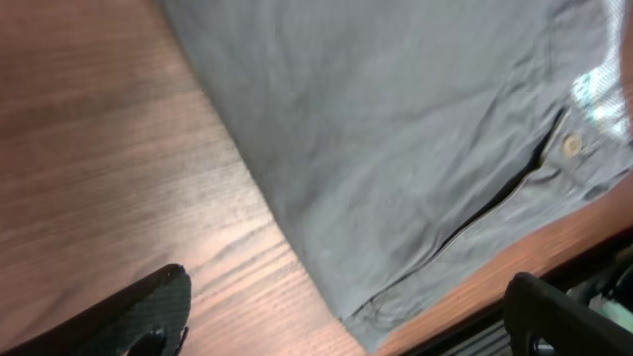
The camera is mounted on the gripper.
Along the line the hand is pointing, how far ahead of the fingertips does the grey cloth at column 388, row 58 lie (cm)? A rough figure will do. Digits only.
14

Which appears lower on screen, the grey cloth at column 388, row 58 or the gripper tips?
The gripper tips.

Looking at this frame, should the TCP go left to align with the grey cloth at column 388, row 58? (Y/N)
N.

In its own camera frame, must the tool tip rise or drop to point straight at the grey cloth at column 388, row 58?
up

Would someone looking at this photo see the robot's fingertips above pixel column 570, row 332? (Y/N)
Y.

